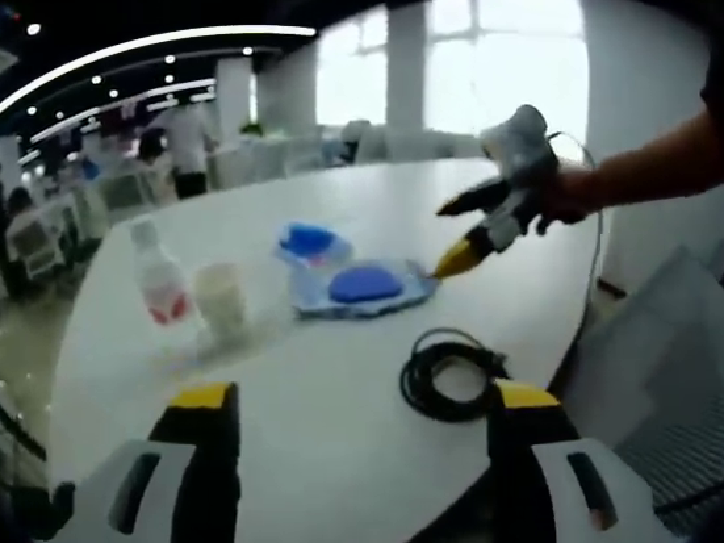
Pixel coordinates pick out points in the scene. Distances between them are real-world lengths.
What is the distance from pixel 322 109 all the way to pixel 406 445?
489.6 centimetres

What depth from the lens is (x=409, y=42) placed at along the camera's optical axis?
2413 millimetres

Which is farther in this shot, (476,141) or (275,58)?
(275,58)

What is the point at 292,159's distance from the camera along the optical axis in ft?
7.866

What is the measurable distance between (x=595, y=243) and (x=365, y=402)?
0.831 meters

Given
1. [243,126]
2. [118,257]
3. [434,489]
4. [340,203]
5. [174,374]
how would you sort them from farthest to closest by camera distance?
1. [243,126]
2. [340,203]
3. [118,257]
4. [174,374]
5. [434,489]

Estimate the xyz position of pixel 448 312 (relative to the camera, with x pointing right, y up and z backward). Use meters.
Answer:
(0.125, -0.059, -0.388)

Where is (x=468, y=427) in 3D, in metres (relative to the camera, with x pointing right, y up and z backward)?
(0.105, -0.153, -0.229)

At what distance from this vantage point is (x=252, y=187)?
39.44 inches

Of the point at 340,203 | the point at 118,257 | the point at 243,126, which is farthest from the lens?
the point at 243,126

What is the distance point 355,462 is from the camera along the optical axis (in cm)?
20.3

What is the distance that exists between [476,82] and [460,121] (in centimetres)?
47.1

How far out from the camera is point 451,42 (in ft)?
6.776

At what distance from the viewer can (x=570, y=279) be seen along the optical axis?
461 mm

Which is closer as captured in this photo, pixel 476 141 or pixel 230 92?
pixel 476 141

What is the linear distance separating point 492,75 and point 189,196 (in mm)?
3148

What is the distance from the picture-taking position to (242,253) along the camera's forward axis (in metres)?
0.535

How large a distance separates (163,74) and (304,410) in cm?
677.2

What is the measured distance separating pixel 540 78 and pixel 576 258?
7.139 feet

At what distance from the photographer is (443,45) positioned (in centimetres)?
214.4

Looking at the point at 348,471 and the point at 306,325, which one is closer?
the point at 348,471

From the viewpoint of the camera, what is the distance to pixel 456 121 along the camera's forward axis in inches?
96.85

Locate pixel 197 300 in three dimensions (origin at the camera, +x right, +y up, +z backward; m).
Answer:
(-0.186, -0.033, -0.276)
